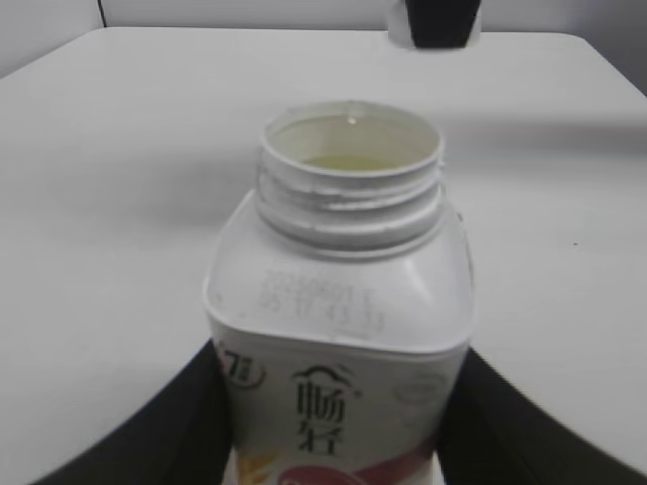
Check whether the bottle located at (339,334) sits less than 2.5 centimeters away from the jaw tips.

No.

